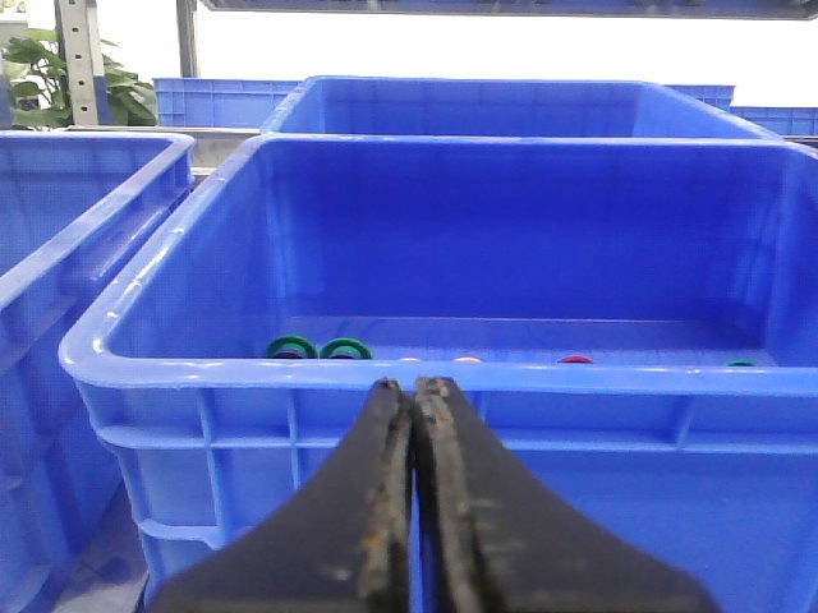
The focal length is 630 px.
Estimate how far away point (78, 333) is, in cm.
22.2
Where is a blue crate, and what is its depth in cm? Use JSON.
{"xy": [655, 258], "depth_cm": 52.3}
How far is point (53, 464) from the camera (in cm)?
29.1
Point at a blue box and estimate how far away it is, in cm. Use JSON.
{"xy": [327, 105], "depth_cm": 78.6}
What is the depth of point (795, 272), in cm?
47.3
